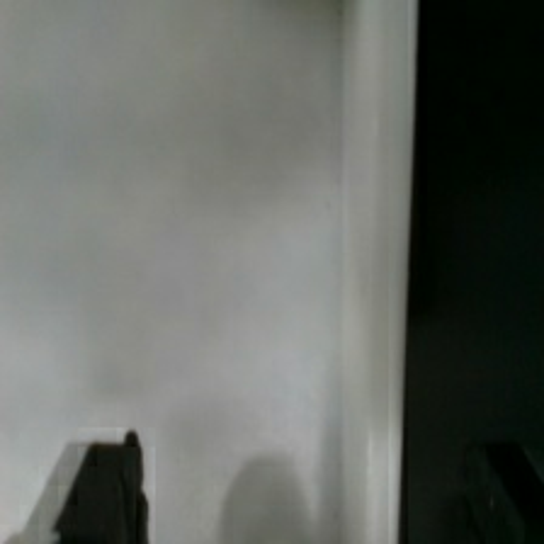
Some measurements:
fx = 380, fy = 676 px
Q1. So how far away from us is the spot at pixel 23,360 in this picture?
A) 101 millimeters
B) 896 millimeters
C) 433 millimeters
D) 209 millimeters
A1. A

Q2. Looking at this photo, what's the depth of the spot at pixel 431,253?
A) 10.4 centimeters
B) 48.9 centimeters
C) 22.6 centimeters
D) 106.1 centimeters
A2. A

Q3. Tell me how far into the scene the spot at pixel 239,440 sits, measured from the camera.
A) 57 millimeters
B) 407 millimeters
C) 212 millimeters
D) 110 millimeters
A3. D

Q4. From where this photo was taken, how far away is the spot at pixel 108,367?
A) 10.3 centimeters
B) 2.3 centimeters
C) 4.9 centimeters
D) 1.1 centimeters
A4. A

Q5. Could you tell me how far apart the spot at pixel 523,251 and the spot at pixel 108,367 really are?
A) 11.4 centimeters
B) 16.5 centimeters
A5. A

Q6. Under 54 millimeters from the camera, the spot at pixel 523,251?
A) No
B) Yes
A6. A

